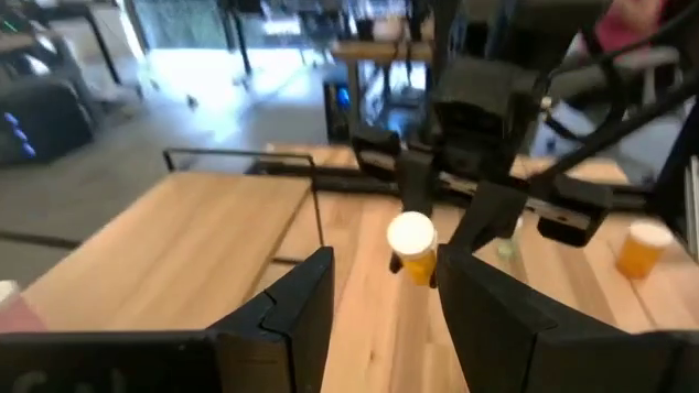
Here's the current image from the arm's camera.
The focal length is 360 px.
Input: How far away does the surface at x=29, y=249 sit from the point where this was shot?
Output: Roughly 189.6 cm.
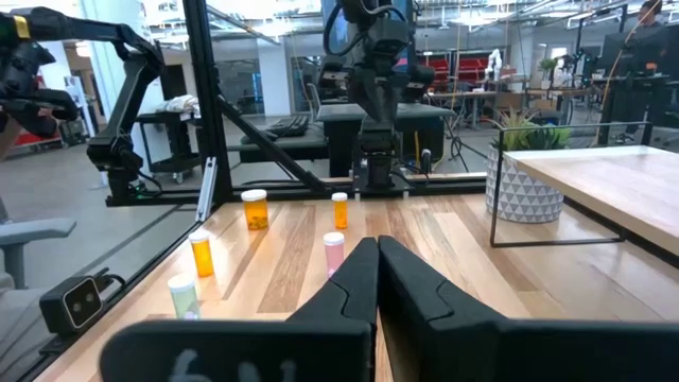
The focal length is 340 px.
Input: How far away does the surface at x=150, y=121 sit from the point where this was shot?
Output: Roughly 360.4 cm.
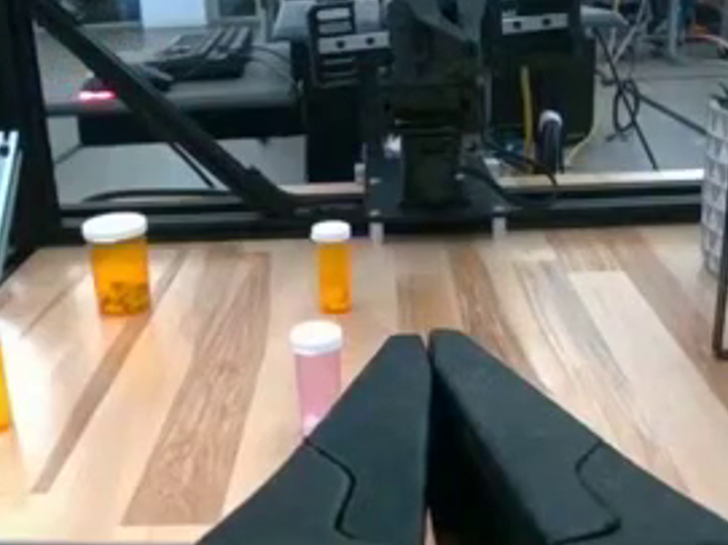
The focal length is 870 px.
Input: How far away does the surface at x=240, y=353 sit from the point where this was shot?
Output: Roughly 57.6 cm.
